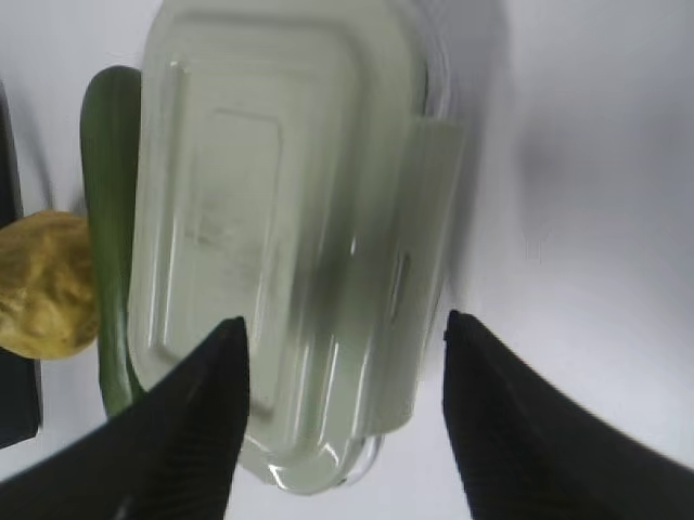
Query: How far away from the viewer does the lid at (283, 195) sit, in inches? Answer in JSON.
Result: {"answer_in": 5.6}
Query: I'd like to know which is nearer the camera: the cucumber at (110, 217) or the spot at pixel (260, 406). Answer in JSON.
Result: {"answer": "spot at pixel (260, 406)"}
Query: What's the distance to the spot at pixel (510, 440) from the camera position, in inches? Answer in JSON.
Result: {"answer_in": 3.1}
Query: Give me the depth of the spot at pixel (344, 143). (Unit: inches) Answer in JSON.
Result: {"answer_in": 5.1}
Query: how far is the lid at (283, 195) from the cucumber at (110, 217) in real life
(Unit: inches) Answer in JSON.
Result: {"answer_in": 4.6}
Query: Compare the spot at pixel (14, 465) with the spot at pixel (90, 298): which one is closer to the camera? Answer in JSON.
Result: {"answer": "spot at pixel (90, 298)"}
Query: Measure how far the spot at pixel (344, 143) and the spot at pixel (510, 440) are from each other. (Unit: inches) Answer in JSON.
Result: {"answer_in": 3.1}
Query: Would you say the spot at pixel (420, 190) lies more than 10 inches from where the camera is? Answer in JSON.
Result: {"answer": false}
